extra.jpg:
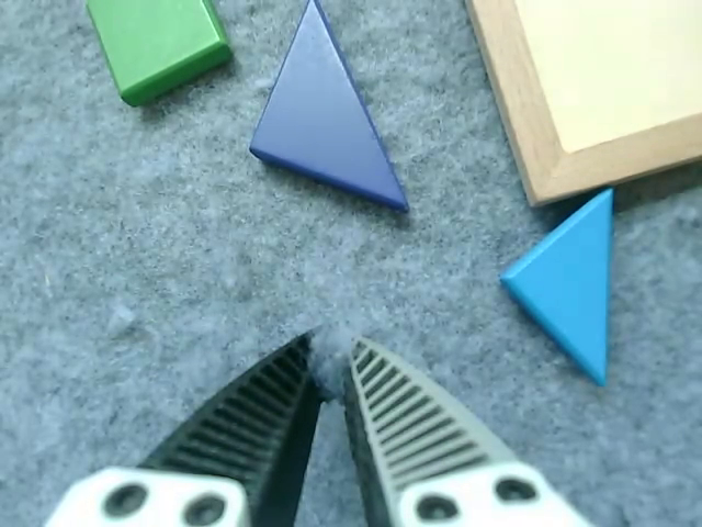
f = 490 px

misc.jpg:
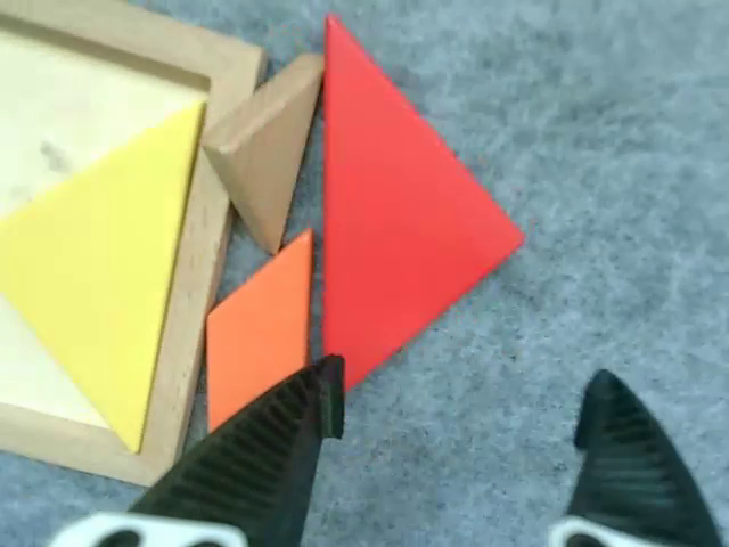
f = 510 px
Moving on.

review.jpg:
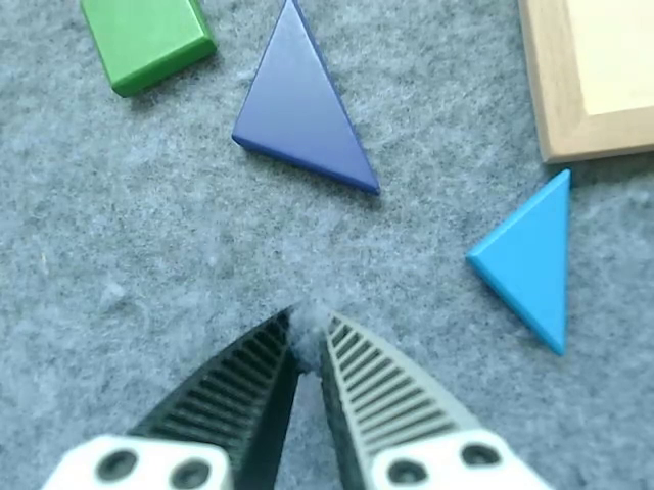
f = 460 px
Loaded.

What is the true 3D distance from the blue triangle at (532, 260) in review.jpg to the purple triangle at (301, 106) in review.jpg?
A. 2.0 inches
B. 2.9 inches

B

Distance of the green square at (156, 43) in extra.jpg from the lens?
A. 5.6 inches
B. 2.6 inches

A

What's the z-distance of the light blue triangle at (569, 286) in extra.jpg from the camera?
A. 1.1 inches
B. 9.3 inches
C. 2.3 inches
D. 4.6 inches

D

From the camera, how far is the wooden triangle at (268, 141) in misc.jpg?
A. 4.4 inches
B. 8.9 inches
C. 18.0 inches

A

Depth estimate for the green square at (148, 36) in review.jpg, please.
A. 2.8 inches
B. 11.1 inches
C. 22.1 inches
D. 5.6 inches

D

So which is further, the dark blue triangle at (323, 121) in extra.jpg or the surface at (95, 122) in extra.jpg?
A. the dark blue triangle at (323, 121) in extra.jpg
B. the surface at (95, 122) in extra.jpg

B

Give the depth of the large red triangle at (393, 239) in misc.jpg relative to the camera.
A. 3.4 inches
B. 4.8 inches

B

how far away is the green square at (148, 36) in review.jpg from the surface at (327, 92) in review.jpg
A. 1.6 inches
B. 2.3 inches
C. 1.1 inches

B

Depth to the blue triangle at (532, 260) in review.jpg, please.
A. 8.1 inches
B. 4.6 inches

B

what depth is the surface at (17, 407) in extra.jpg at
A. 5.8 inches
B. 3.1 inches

A

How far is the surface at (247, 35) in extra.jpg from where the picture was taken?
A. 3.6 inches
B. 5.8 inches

B

